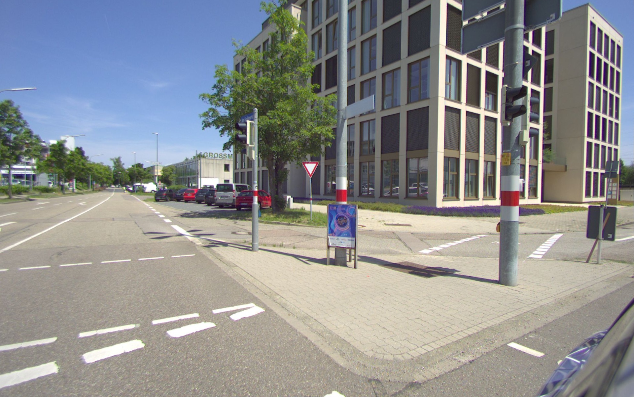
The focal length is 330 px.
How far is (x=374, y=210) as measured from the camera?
2238cm

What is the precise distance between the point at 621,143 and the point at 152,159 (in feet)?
215

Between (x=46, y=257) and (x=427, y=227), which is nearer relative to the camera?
(x=46, y=257)

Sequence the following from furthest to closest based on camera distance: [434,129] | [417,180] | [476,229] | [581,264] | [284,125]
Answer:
[417,180], [434,129], [284,125], [476,229], [581,264]

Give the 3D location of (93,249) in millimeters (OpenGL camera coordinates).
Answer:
(-5513, -1333, -8239)

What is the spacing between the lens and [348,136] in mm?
32843

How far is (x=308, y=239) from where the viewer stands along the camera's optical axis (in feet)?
34.6

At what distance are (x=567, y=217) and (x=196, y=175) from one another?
66.2 m

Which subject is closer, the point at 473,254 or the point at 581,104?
the point at 473,254

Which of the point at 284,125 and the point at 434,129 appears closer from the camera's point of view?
the point at 284,125

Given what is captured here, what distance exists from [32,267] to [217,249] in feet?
11.8

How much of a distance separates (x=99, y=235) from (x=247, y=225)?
5465 millimetres

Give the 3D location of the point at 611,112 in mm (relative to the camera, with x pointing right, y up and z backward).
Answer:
(39555, 10485, -43462)

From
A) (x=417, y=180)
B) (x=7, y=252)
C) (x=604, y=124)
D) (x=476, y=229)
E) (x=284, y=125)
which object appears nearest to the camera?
(x=7, y=252)

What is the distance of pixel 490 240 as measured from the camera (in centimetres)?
1117

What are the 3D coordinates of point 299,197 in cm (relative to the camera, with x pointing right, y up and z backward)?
(-151, -25, -3659)

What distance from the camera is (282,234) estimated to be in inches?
461

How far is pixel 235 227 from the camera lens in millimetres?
13562

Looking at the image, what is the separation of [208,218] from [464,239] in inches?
498

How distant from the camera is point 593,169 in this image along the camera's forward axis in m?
40.3

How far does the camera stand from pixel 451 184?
24359mm

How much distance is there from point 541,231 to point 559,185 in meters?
34.2

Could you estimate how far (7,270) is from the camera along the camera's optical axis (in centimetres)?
609
